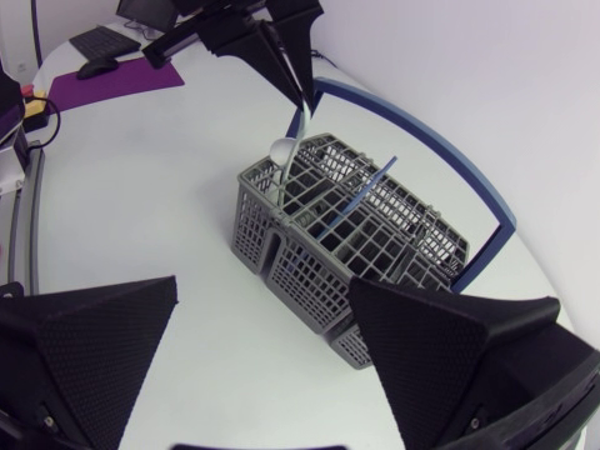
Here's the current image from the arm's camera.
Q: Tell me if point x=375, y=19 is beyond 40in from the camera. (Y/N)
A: N.
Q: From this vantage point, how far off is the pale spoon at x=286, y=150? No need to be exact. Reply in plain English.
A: The camera is separated from the pale spoon at x=286, y=150 by 10in.
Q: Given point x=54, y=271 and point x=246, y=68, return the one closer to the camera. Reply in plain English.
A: The nearer to the camera, of point x=54, y=271 and point x=246, y=68, is point x=54, y=271.
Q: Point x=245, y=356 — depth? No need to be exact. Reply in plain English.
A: The distance from the camera to point x=245, y=356 comes out to 10in.
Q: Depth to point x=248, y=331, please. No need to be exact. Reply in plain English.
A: From the viewpoint of this photo, point x=248, y=331 is 11in away.
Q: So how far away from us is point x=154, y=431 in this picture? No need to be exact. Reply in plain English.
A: Along the camera's viewing axis, point x=154, y=431 is 7in out.
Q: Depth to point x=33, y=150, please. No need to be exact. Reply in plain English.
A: From the viewpoint of this photo, point x=33, y=150 is 11in away.
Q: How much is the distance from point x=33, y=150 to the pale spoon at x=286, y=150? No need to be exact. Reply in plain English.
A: Going straight from point x=33, y=150 to the pale spoon at x=286, y=150 covers 16in.
